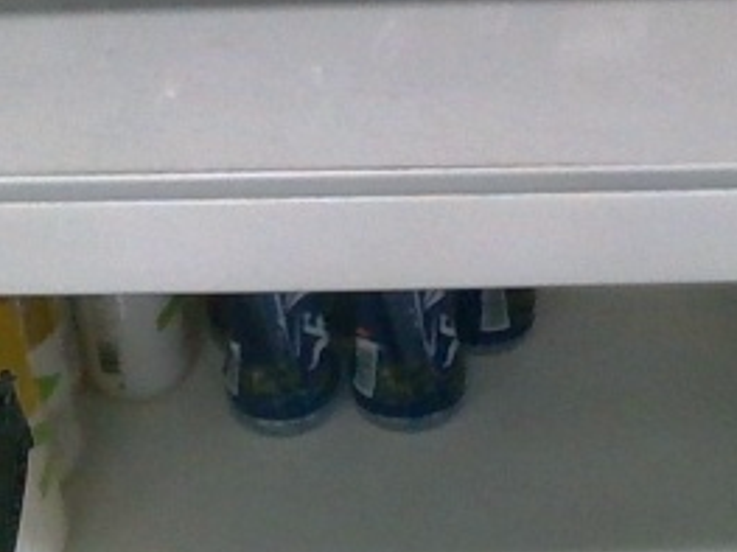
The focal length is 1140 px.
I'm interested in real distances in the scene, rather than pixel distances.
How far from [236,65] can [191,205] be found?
9.0 cm

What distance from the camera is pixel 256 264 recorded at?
1.117 feet

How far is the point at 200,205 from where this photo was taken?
1.097ft

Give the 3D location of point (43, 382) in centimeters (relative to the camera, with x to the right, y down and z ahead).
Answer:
(-16.4, 5.3, 57.7)

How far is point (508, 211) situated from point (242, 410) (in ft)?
1.207

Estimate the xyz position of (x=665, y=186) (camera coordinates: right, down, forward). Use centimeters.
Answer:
(8.9, -2.7, 33.6)

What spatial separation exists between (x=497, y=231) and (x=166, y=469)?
0.372 m

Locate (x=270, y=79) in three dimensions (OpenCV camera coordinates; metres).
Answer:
(-0.035, -0.070, 0.395)

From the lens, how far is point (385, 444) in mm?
666

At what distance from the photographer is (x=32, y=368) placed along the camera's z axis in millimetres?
559

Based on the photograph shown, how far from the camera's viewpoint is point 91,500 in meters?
0.636

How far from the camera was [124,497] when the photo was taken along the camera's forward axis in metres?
0.638

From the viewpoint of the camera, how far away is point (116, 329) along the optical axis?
2.185 feet

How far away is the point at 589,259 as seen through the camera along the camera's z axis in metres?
0.341

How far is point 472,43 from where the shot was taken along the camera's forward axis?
1.365ft
